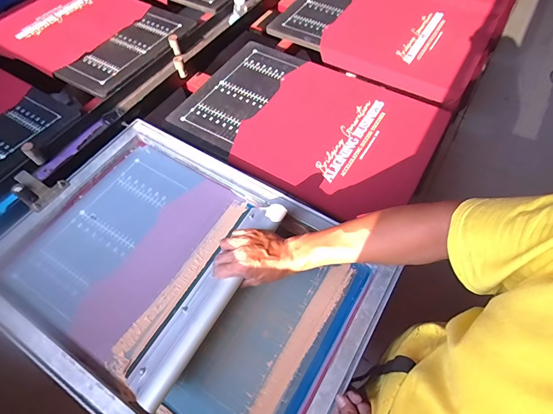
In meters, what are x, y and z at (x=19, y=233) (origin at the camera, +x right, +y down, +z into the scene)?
(-0.489, 0.051, 0.641)

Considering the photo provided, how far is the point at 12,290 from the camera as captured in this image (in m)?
0.59

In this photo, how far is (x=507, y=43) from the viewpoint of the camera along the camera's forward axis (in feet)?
7.02

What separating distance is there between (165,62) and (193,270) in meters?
0.65

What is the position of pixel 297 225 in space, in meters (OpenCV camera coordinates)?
(0.040, 0.036, 0.644)

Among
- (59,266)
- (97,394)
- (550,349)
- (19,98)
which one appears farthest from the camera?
(19,98)

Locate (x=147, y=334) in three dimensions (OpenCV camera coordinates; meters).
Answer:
(-0.215, 0.213, 0.561)

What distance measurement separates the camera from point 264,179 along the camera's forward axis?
731 millimetres

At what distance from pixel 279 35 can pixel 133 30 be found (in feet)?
1.43

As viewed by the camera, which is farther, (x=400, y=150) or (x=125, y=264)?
(x=400, y=150)

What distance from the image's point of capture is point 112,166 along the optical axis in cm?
73.2

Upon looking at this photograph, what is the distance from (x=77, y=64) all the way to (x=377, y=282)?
95.5 cm

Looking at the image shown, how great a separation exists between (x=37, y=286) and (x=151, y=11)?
2.878ft

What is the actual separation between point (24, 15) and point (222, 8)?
2.010ft

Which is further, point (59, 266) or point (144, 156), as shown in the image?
point (144, 156)

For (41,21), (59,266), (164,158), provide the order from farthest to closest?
(41,21) → (164,158) → (59,266)

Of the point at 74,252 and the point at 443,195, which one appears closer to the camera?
the point at 74,252

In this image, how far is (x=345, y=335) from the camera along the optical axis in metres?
0.55

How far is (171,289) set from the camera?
1.973ft

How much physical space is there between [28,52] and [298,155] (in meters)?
0.84

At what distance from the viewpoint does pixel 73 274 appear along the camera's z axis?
24.46 inches

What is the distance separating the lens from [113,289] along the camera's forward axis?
610 mm

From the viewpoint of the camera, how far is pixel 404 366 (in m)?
0.41
